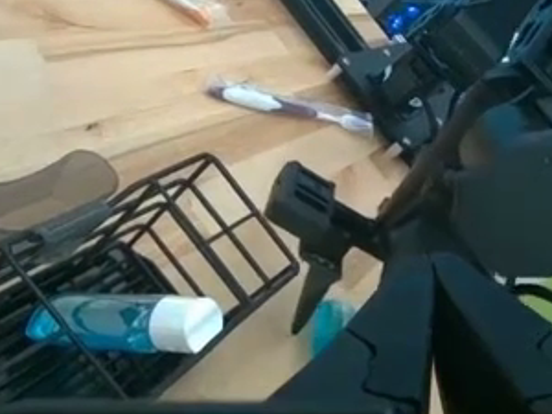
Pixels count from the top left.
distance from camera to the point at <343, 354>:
6.9 centimeters
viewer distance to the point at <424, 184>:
32.8 centimeters
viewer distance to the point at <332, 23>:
69.1 centimeters
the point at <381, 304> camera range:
8.1 centimeters
